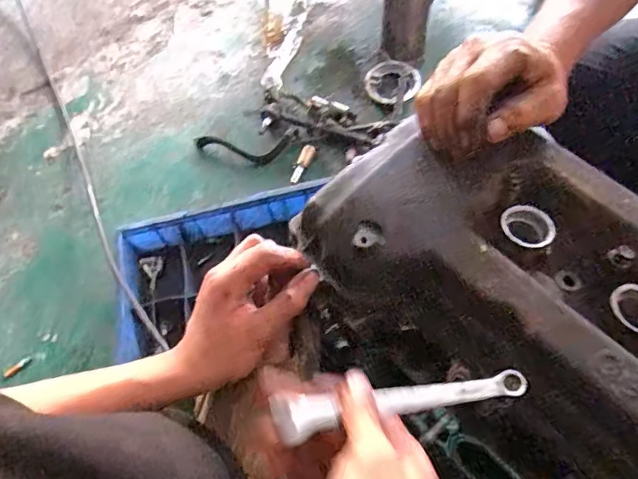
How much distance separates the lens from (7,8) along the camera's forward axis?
1459mm

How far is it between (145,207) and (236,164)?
21.5cm

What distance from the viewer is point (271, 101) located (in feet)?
3.994

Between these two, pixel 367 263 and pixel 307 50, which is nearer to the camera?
pixel 367 263

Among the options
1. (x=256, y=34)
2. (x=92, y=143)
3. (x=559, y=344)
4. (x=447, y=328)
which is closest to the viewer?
(x=559, y=344)

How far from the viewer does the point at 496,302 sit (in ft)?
1.122

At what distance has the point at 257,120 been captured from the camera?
1.199m

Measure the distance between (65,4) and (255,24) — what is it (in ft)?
1.732

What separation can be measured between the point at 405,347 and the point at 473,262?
0.086 m

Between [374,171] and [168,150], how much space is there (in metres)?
0.922

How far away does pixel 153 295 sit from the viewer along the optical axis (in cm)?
96.3

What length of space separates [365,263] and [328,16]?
1.138 meters

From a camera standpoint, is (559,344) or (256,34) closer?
(559,344)

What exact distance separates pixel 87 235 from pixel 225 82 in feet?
1.580

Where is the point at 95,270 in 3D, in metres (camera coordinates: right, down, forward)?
(-0.456, 0.063, 1.095)

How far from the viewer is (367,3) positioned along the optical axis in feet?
4.402

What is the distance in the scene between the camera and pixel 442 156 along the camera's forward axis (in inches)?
15.13

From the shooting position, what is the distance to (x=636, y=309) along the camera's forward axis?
348 millimetres

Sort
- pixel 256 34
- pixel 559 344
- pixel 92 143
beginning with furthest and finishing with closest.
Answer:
1. pixel 256 34
2. pixel 92 143
3. pixel 559 344

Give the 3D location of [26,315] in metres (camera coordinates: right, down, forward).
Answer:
(-0.597, 0.155, 1.096)

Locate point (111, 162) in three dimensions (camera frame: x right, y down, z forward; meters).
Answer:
(-0.467, -0.173, 1.209)

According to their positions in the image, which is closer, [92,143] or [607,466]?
[607,466]

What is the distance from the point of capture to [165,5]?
142.3 cm
